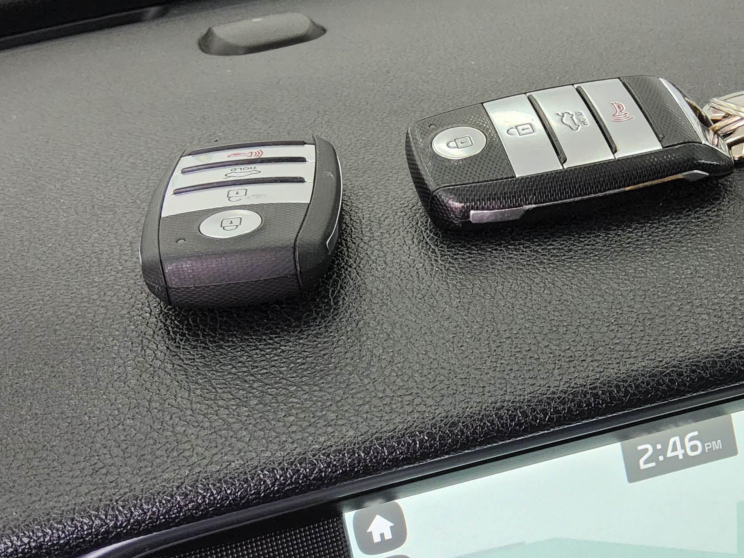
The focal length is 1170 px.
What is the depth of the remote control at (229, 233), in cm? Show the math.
Opposite edges: (143, 227), (339, 227)
Physical size across the line of sight ≈ 4.7 cm
Size in the image = 339 − 143 = 196 px
Depth = focal length × physical size ÷ size in the image = 1170 × 4.7 ÷ 196 = 28.1 cm
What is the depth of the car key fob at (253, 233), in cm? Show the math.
Opposite edges: (142, 229), (339, 229)
Physical size across the line of sight ≈ 4.7 cm
Size in the image = 339 − 142 = 197 px
Depth = focal length × physical size ÷ size in the image = 1170 × 4.7 ÷ 197 = 27.9 cm
